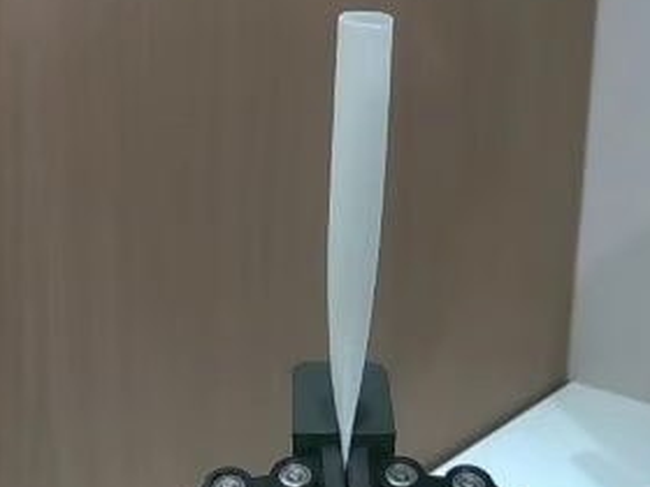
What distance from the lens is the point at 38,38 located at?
382 millimetres

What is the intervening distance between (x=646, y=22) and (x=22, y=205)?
57.4 centimetres

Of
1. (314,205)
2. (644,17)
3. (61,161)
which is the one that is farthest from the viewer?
(644,17)

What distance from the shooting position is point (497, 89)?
0.685 meters

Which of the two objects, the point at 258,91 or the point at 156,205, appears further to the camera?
the point at 258,91

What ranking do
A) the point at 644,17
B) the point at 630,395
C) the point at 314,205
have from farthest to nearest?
the point at 630,395 > the point at 644,17 > the point at 314,205

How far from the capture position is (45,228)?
0.404 meters

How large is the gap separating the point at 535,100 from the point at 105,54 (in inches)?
16.45

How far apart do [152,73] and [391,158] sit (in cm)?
20.8

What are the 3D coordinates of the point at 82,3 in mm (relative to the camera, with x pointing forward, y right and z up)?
(395, -107, 106)

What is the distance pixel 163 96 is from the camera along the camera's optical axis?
0.440 metres

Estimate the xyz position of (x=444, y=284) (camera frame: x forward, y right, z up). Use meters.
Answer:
(0.678, 0.088, -0.029)

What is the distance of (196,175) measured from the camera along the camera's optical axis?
467 mm

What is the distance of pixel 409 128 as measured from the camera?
60.6 centimetres

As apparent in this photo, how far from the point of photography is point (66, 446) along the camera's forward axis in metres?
0.439

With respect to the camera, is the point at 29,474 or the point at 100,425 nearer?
the point at 29,474

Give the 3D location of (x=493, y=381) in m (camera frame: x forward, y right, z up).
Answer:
(0.766, 0.139, -0.113)

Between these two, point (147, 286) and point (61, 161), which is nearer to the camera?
point (61, 161)

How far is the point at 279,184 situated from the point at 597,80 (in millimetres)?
405

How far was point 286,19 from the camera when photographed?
1.626 ft

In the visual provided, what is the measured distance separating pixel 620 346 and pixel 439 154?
31.4 cm

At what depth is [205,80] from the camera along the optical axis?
459 millimetres

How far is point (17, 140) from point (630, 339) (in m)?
0.617
